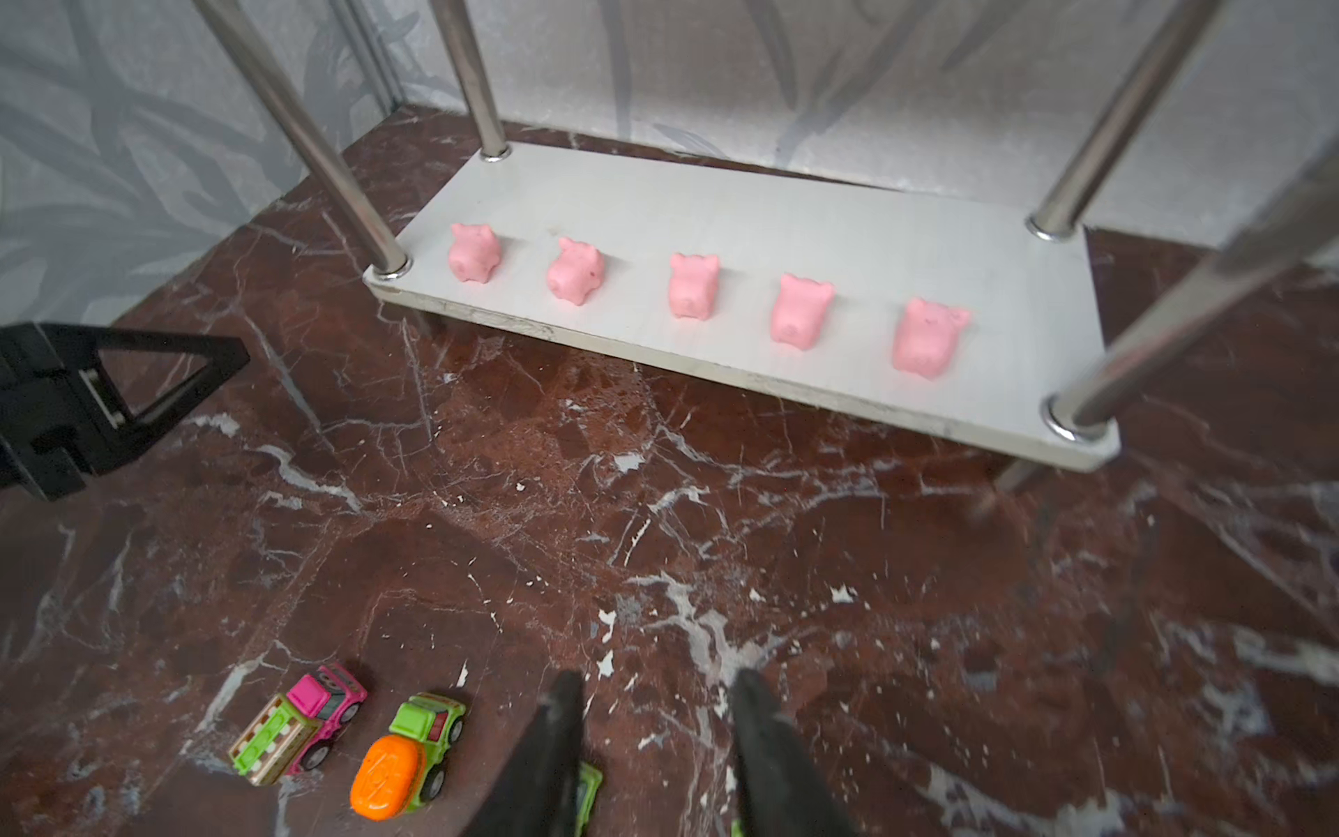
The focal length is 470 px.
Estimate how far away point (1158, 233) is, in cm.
43.9
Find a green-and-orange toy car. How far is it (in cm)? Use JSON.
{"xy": [402, 774], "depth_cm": 22.0}
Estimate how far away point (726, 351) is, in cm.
29.9
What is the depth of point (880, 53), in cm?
43.6
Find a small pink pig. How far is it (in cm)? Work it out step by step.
Pixel: (932, 323)
Opposite edges: (919, 374), (939, 304)
Size in pixels = sqrt((939 - 919)**2 + (374 - 304)**2) = 73 px
Actual size ~ 3.9 cm
Depth = focal length * actual size / size in pixels = 470 * 3.9 / 73 = 25.1 cm
